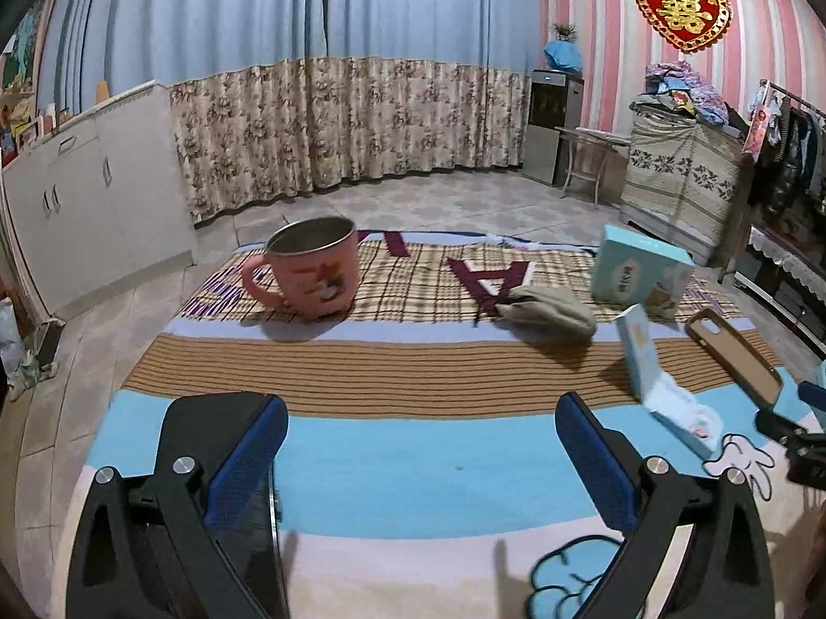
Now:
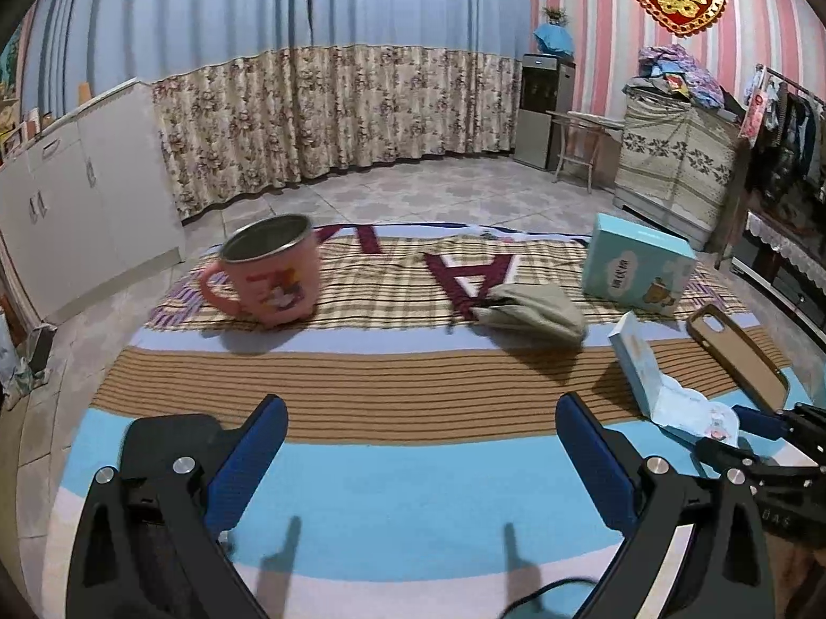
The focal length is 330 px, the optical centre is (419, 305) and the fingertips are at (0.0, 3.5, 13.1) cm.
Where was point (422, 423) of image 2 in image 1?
[451, 401]
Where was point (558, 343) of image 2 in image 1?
[572, 336]
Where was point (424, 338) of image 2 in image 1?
[453, 330]
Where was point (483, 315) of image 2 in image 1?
[506, 311]
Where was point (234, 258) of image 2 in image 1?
[283, 251]
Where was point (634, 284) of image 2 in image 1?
[638, 289]
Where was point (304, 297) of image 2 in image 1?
[346, 290]
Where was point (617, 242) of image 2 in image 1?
[622, 250]
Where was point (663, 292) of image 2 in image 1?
[664, 296]
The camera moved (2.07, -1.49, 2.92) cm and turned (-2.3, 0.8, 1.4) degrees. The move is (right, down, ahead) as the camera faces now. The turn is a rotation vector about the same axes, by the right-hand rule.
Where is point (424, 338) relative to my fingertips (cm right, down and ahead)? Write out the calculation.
In image 1: (453, 330)
Lens distortion: small
With the camera's turn undone = (453, 330) rotated by (2.3, -0.8, -1.4) degrees = (449, 316)
Disparity in x = 449 − 424 = 25 px
Pixels from centre = 449 − 419 = 30 px
Depth = (focal length × move right − pixels from centre × move ahead) / disparity = (330 × 2.07 − 30 × 2.92) / 25 = (683.1 − 87.6) / 25 = 595.5 / 25 = 23.8 cm
Right of the camera = (x − centre x) × depth / focal length = (424 − 419) × 23.8 / 330 = 0.4 cm
Down from the camera = (y − centre y) × depth / focal length = (338 − 305) × 23.8 / 330 = 2.4 cm
Offset = (right, down, depth) − fingertips = (0.4, 2.4, 23.8) − (0.0, 3.5, 13.1) = (0.4, -1.1, 10.7) cm
Between the fingers? no
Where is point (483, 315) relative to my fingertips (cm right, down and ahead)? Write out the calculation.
In image 1: (506, 311)
Lens distortion: small
With the camera's turn undone = (506, 311) rotated by (2.3, -0.8, -1.4) degrees = (501, 296)
Disparity in y = 296 − 315 = -19 px
Pixels from centre = 296 − 305 = -9 px
Depth = (focal length × move down − pixels from centre × move ahead) / disparity = (330 × (-1.49) − (-9) × 2.92) / (-19) = (-491.7 − (-26.28)) / (-19) = -465.42 / (-19) = 24.5 cm
Right of the camera ≈ 4.9 cm
Down from the camera ≈ 0.8 cm
Offset = (right, down, depth) − fingertips = (4.9, 0.8, 24.5) − (0.0, 3.5, 13.1) = (4.9, -2.7, 11.4) cm
Between the fingers? no
